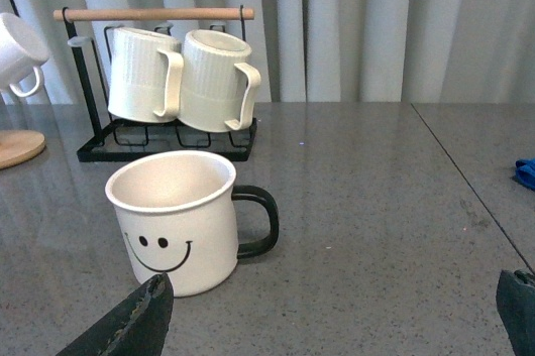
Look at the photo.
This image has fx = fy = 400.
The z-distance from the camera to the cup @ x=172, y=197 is 34.8 centimeters.
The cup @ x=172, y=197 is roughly 11.1 centimeters across.
